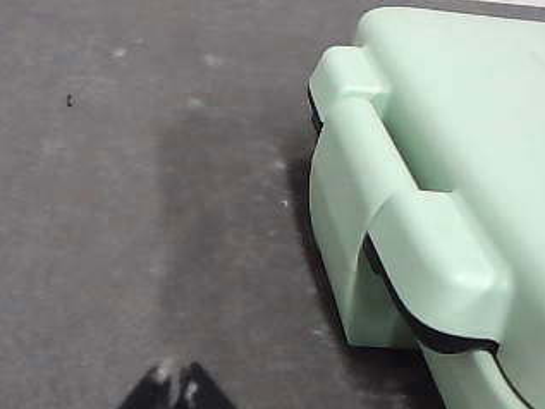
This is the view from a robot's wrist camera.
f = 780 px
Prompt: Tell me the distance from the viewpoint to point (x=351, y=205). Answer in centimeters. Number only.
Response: 29.5

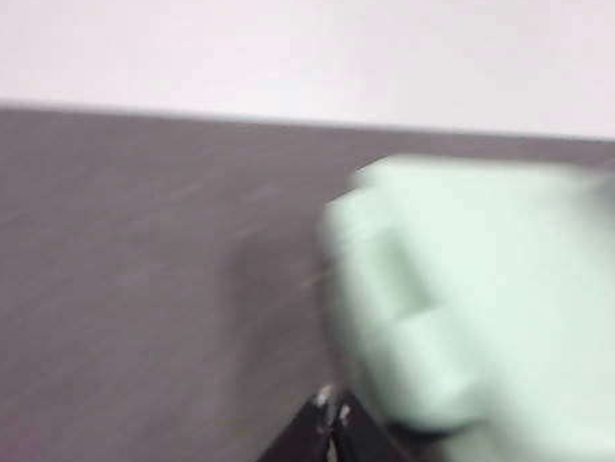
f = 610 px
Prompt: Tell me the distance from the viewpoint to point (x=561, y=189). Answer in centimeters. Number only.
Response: 39.7

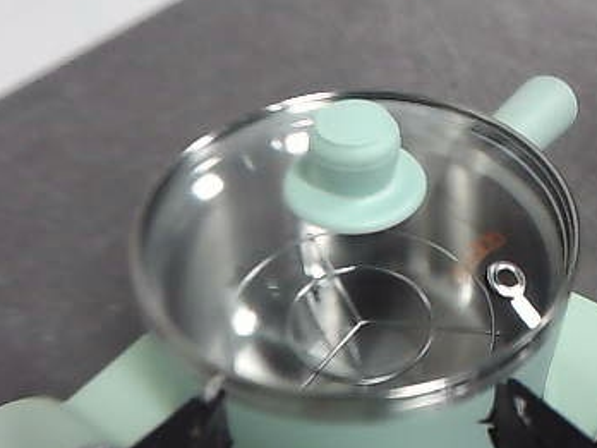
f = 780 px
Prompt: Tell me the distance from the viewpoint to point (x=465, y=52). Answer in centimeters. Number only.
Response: 62.1

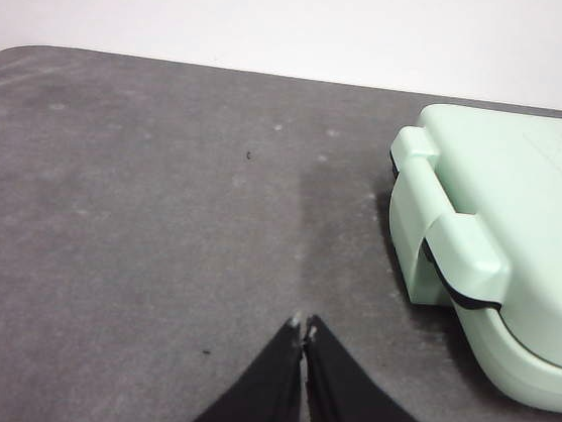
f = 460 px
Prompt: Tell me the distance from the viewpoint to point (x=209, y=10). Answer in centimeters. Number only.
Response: 64.9

